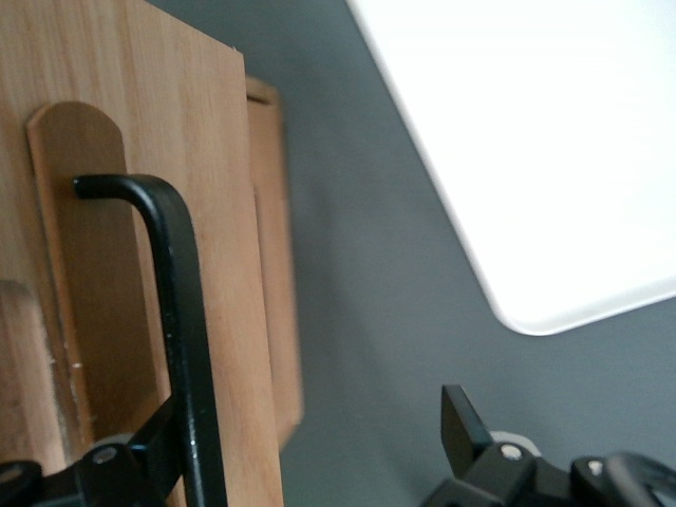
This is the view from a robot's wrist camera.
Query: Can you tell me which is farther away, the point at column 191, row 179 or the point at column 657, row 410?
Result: The point at column 657, row 410.
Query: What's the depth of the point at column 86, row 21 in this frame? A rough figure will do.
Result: 13 cm.
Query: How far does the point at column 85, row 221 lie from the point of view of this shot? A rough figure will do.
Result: 13 cm.
